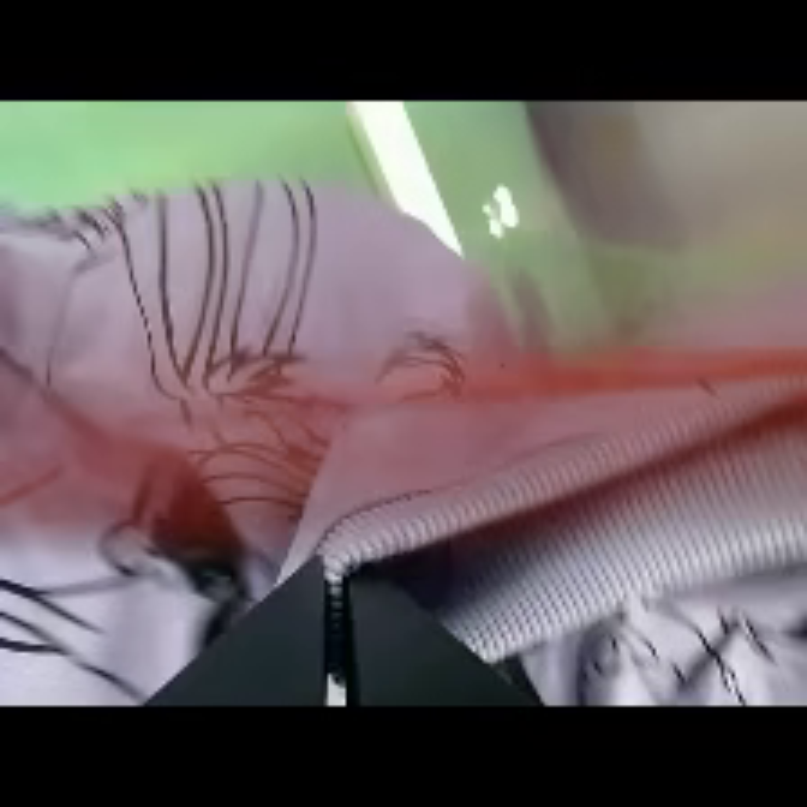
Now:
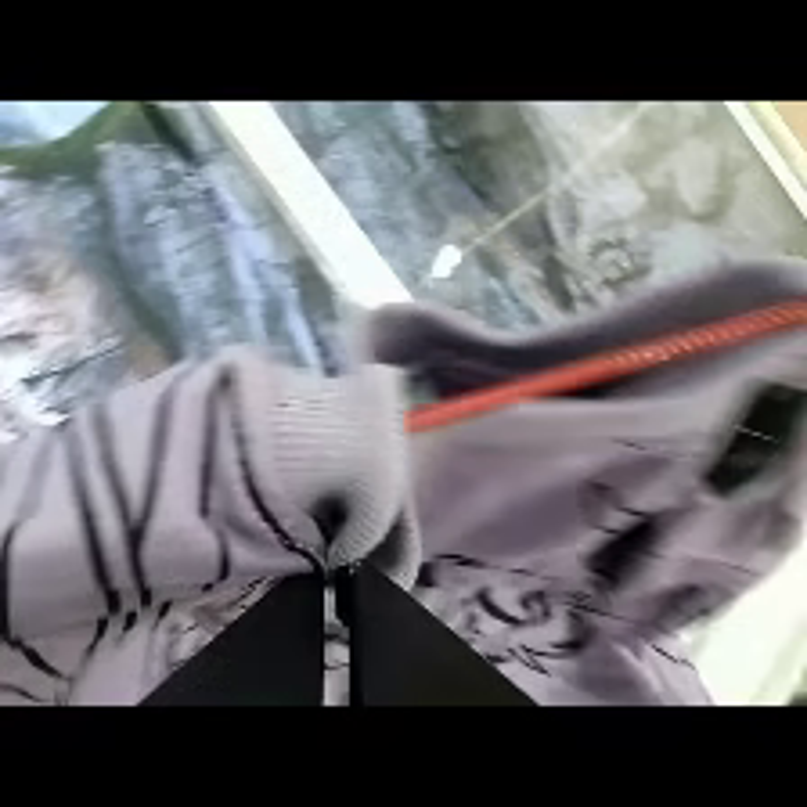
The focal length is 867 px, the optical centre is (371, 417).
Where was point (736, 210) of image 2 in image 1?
out of view
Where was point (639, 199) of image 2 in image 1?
out of view
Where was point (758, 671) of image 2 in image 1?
out of view
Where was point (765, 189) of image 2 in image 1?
out of view
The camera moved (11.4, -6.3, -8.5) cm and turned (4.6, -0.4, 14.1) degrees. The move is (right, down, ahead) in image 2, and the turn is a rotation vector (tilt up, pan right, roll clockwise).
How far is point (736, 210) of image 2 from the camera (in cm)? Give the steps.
In image 1: out of view, so can't triangulate
Estimated depth ≈ 73.3 cm
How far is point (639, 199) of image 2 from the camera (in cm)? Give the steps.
In image 1: out of view, so can't triangulate
Estimated depth ≈ 68.2 cm
